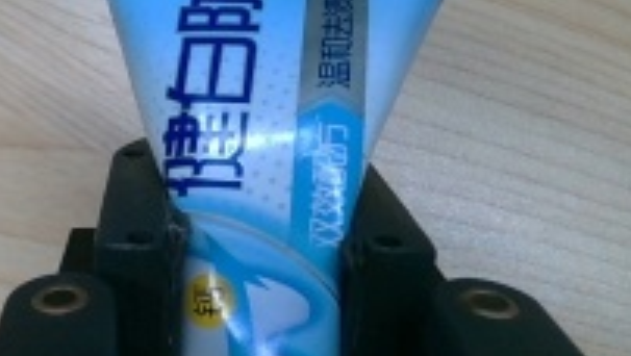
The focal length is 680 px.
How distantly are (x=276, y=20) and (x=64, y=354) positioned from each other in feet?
0.152

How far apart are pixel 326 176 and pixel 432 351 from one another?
0.075 feet

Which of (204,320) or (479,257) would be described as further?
(479,257)

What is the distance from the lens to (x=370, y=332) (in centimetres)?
8.1

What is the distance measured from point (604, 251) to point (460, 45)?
0.177ft

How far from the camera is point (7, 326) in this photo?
0.064 meters

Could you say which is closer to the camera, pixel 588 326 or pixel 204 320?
pixel 204 320

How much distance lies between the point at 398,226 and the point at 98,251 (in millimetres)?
35

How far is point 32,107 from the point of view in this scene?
0.482ft

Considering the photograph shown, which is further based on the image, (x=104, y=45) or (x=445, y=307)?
(x=104, y=45)

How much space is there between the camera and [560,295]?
0.152 metres

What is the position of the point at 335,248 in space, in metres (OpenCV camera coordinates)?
(0.002, 0.008, 0.083)

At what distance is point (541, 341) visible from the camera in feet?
0.238

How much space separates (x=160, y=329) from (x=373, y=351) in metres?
0.025

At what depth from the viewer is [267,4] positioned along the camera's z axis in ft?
0.274

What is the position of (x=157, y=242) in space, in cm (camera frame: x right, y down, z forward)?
(-1.8, 0.7, 7.5)

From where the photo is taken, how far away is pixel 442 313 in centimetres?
7.6

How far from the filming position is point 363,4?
8.6 cm

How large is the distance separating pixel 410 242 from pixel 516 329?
0.047 ft

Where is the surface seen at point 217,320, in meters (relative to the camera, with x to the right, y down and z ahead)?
(-0.012, 0.017, 0.081)

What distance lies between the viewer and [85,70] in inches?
5.96
